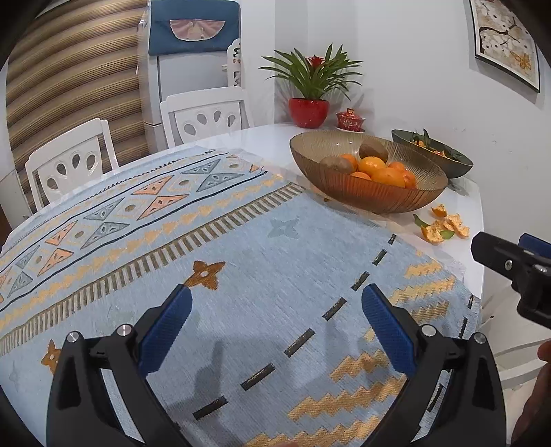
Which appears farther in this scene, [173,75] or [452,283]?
[173,75]

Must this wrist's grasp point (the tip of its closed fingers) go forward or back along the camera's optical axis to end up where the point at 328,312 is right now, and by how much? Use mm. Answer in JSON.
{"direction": "forward", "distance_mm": 25}

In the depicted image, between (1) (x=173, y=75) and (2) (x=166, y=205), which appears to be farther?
(1) (x=173, y=75)

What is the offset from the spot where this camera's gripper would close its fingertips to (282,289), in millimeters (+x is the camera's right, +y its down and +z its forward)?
(6, 18, 45)

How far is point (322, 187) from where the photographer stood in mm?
279

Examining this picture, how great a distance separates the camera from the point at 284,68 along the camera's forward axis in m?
0.646

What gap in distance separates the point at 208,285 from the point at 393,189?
0.706ft

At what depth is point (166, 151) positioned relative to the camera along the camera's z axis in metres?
0.543

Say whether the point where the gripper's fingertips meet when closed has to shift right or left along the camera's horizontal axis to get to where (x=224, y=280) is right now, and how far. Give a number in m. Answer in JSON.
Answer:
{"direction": "left", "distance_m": 0.046}

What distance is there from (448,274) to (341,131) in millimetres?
354

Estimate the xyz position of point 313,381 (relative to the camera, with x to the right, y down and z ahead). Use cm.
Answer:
(2.5, 10.2, 11.2)

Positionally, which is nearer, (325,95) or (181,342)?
(181,342)

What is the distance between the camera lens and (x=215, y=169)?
1.217 feet

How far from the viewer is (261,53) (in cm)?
66.5

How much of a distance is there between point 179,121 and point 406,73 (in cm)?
81.5

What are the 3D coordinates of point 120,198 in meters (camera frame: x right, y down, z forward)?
(-0.270, -0.049, 0.295)

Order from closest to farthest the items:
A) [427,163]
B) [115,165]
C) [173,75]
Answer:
[427,163], [115,165], [173,75]

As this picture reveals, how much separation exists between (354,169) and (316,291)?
0.267 metres

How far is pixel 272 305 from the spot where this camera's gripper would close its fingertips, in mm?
43

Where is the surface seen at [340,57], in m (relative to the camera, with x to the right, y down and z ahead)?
(0.243, -0.646, 0.590)

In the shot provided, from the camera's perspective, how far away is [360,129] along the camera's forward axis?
67.7 centimetres

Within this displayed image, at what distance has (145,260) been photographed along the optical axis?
0.649ft

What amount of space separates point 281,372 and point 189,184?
303 millimetres

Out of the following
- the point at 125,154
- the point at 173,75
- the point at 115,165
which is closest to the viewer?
the point at 115,165

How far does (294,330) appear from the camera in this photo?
0.473 ft

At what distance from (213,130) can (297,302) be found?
75.1 centimetres

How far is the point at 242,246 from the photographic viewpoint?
0.218 meters
